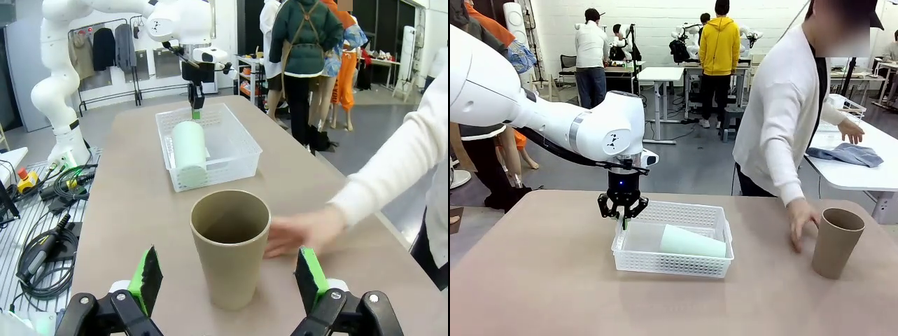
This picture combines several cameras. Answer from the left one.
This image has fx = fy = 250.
(1) Give me the width of the tan-brown cup at (231, 247), please.
Solution: 7.3 cm
(2) Distance of the tan-brown cup at (231, 247) from the lens?
Solution: 23.0 cm
